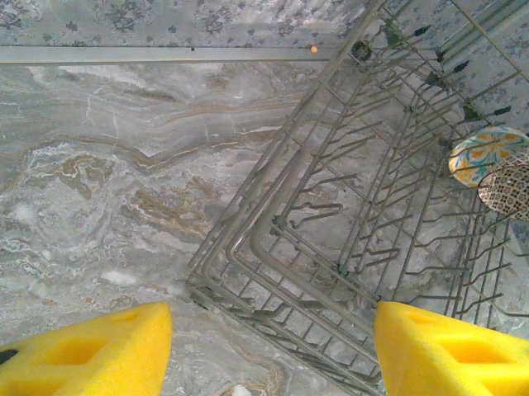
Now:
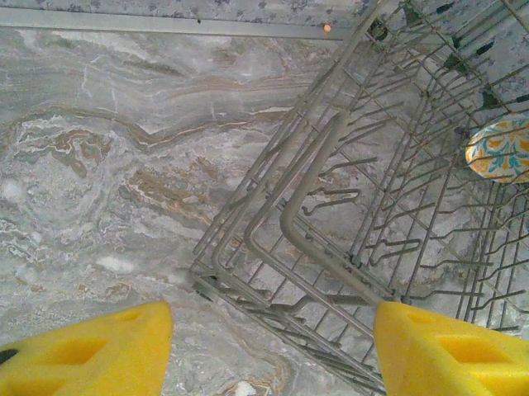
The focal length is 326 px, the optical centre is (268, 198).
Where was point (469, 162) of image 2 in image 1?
[452, 172]
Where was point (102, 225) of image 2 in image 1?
[106, 242]
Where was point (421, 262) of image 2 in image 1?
[408, 269]
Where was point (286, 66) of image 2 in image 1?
[275, 87]
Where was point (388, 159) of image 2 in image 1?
[374, 171]
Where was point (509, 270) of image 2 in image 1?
[495, 273]
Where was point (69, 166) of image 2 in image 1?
[75, 189]
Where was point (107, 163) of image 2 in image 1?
[109, 185]
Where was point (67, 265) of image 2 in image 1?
[75, 279]
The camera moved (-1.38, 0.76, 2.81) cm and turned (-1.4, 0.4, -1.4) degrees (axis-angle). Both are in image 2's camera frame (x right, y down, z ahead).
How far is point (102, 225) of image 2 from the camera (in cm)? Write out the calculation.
In image 1: (106, 242)
Lens distortion: small
With the camera's turn undone = (106, 242) rotated by (1.4, -0.4, 1.4) degrees = (103, 230)
Disparity in y = 230 - 225 = 5 px, too small to triangulate
Depth ≈ 30.9 cm
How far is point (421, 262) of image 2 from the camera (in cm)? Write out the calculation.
In image 1: (408, 269)
Lens distortion: small
With the camera's turn undone = (408, 269) rotated by (1.4, -0.4, 1.4) degrees = (403, 264)
Disparity in x = 403 - 421 = -18 px
Pixels from centre = 403 - 268 = 135 px
Depth = (focal length × move right - pixels from centre × move ahead) / disparity = (326 × (-1.38) - 135 × 2.81) / (-18) = (-449.88 - 379.35) / (-18) = -829.23 / (-18) = 46.1 cm
